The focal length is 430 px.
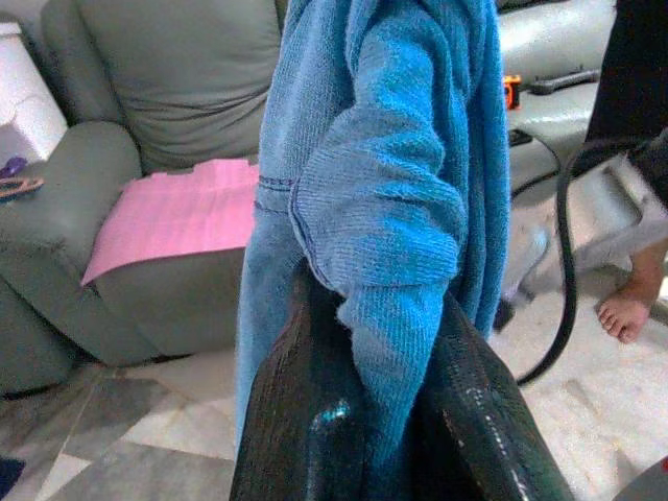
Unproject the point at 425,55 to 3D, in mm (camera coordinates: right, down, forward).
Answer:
(16, -36, 77)

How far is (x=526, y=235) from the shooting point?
0.271m

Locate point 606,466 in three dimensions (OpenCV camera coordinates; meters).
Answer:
(0.558, 0.445, 0.861)

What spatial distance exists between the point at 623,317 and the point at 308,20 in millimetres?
1261

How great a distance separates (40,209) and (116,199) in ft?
0.661

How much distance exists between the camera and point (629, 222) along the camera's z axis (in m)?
0.253

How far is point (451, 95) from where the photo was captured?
0.081 metres

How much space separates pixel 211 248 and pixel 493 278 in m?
0.842

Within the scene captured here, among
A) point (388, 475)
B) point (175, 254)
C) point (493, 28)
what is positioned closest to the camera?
point (388, 475)

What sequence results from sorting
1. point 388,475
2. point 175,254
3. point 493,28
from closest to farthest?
point 388,475
point 493,28
point 175,254

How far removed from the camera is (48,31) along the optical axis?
41.67 inches

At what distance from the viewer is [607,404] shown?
3.126 ft

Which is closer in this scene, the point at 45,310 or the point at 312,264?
the point at 312,264

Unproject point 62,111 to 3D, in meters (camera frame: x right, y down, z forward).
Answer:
(-0.779, -0.396, 1.180)

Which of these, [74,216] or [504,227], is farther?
[74,216]

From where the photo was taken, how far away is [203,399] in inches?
42.07

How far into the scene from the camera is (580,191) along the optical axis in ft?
0.879

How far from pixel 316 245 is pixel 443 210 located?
0.072 feet

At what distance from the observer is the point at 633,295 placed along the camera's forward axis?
3.648 feet

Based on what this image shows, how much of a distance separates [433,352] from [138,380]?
4.108 feet

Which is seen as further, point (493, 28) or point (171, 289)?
point (171, 289)

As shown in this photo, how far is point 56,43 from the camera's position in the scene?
1071 mm

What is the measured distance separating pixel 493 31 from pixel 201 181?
1073 millimetres
